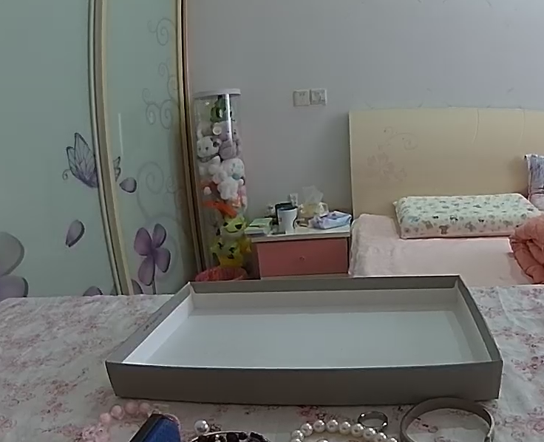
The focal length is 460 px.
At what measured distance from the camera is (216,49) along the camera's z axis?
2.41 m

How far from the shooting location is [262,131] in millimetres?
2440

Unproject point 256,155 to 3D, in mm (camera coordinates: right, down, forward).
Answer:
(-92, -354, 2471)

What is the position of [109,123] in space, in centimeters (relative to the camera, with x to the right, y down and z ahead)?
(-65.4, -39.2, 170.5)

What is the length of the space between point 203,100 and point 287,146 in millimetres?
516

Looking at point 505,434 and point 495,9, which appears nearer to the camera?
point 505,434

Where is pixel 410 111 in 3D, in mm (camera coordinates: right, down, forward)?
(683, -575, 2213)

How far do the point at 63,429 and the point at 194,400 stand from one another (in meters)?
0.12

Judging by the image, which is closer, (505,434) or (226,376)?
(505,434)

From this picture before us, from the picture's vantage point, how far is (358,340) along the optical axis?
0.42 m

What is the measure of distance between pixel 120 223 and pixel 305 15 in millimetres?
1428

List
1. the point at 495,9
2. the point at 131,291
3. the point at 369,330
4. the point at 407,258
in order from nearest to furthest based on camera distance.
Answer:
the point at 369,330
the point at 407,258
the point at 131,291
the point at 495,9

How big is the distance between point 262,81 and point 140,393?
2220mm

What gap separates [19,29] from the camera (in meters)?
1.19

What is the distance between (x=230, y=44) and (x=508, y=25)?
4.905 ft

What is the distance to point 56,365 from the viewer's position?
443 millimetres

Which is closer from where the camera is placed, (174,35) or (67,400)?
(67,400)

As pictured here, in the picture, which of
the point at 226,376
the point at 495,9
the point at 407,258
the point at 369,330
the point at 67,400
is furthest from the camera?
the point at 495,9

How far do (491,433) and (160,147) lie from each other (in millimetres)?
2121

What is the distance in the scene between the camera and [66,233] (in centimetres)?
146.5

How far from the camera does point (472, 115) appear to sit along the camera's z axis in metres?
2.15

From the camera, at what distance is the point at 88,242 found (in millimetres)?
1593

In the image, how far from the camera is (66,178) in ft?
4.87
